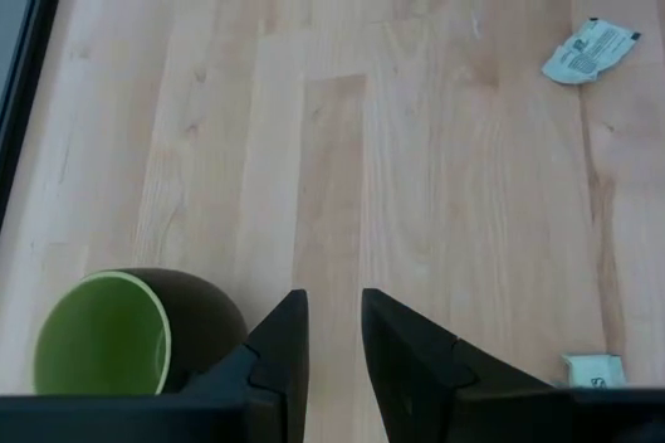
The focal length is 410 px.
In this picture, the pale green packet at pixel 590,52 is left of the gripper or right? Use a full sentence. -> In this image, the pale green packet at pixel 590,52 sits on the gripper's right.
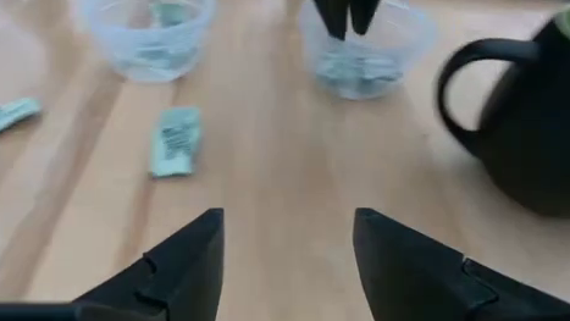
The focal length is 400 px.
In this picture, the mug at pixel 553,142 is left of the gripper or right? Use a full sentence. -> In this image, the mug at pixel 553,142 sits on the gripper's right.
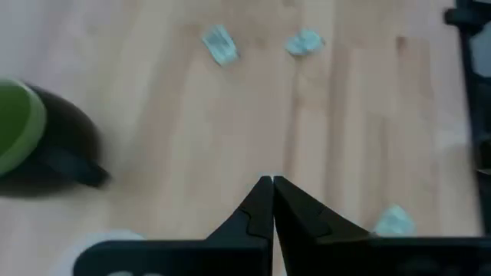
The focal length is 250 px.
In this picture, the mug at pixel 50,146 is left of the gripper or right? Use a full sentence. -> In this image, the mug at pixel 50,146 sits on the gripper's left.
